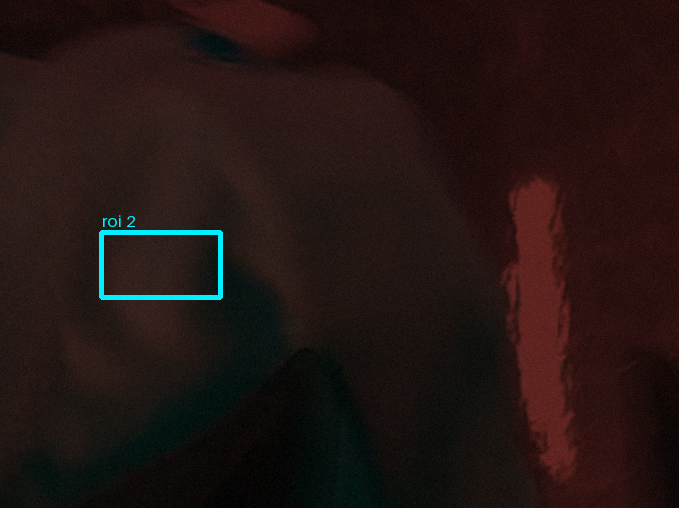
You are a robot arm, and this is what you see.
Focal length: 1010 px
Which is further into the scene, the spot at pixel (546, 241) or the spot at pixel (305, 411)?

spot at pixel (546, 241)

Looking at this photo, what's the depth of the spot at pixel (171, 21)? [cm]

32.2

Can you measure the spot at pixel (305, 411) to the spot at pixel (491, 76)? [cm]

20.9

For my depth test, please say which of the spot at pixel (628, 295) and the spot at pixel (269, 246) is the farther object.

spot at pixel (628, 295)

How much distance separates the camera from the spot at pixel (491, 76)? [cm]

31.6

